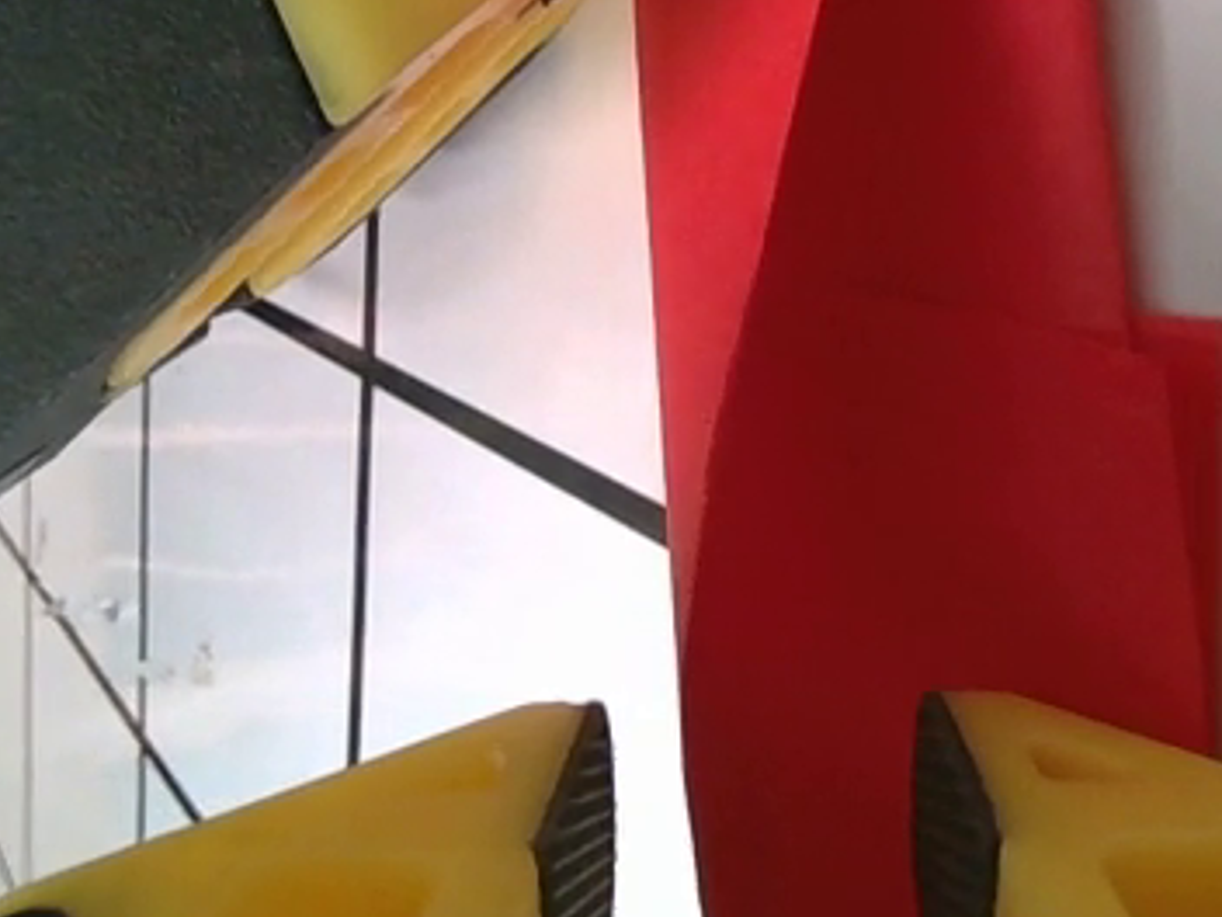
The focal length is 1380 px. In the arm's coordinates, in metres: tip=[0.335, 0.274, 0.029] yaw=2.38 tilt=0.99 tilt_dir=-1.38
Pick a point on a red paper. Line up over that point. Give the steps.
Red paper: at (939, 463)
Where the gripper would land: (882, 734)
Gap right in the image ≈ 0.005 m
Gap up in the image ≈ 0.020 m
Image right, in the arm's axes = (cos(yaw), sin(yaw)) = (cos(2.38), sin(2.38)) = (-0.724, 0.690)
Image up, in the arm's axes = (-sin(yaw), cos(yaw)) = (-0.690, -0.724)
Move = gap right * image right + gap up * image up = 0.005 * (-0.724, 0.690) + 0.020 * (-0.690, -0.724) = (-0.017, -0.011) m
Goal = tip + move = (0.335, 0.274) + (-0.017, -0.011) = (0.318, 0.263) m
Distance to move = sqrt((-0.017)^2 + (-0.011)^2) = 0.02025 m
Lined up before the move (within 0.02 m)? 0.02025 >= 0.02, so no
